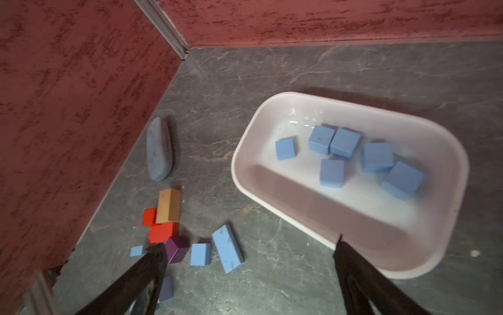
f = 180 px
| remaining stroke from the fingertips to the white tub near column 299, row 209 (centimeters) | 14.3 |
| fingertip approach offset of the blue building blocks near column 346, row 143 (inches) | 6.6 |
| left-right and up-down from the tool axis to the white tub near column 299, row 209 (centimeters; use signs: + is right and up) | (7.6, -10.2) |
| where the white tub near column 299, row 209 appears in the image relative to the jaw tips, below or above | above |
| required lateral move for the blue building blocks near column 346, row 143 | right |
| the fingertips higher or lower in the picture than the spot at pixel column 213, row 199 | lower |
